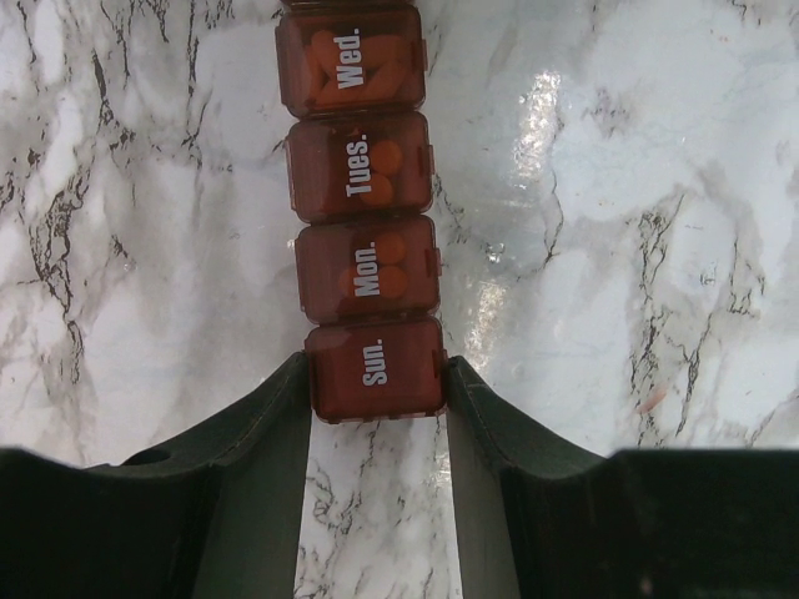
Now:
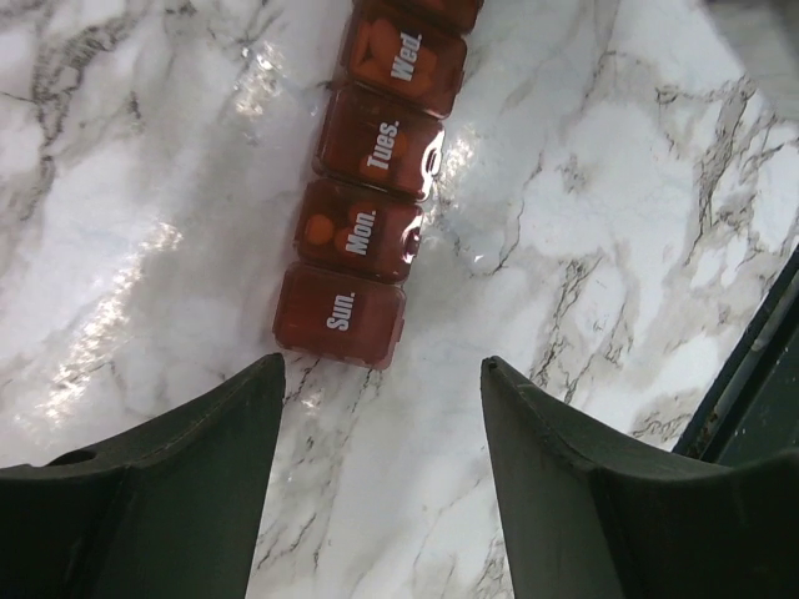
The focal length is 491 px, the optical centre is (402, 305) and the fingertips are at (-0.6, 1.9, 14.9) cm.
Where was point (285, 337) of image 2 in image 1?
[328, 412]
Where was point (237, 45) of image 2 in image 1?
[183, 147]
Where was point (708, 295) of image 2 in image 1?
out of view
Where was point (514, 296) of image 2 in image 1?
[580, 282]
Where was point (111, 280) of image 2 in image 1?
[162, 408]
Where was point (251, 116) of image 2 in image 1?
[222, 209]
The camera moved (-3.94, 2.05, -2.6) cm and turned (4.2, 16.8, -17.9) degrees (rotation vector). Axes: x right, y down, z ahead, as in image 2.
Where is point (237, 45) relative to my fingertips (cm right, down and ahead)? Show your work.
Match in image 1: (183, 147)
Lens distortion: small
Corrected for the turn = (183, 147) rotated by (-4.2, -16.8, 17.9) degrees = (60, 69)
Shift in x = 60 − 237 = -177 px
Pixels from centre = 60 − 402 = -342 px
Depth = (focal length × move right − pixels from centre × move ahead) ÷ shift = (491 × (-3.94) − (-342) × (-2.6)) ÷ (-177) = (-1934.54 − 889.2) ÷ (-177) = -2823.74 ÷ (-177) = 16.0 cm
Right of the camera = (x − centre x) × depth ÷ focal length = (237 − 402) × 16.0 ÷ 491 = -5.4 cm
Down from the camera = (y − centre y) × depth ÷ focal length = (45 − 305) × 16.0 ÷ 491 = -8.5 cm
From the fingertips = (right, down, depth) − fingertips = (-5.4, -8.5, 16.0) − (-0.6, 1.9, 14.9) = (-4.8, -10.4, 1.1) cm
If I closed now, would that point be between the fingertips? no
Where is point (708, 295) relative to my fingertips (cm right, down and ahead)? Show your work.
Match in image 1: out of view, so can't triangulate
Depth by eye ≈ 24.9 cm
Right of the camera ≈ 15.7 cm
Down from the camera ≈ -0.5 cm
From the fingertips = (right, down, depth) − fingertips = (15.7, -0.5, 24.9) − (-0.6, 1.9, 14.9) = (16.3, -2.4, 10.0) cm
If I closed now, would that point be between the fingertips? no
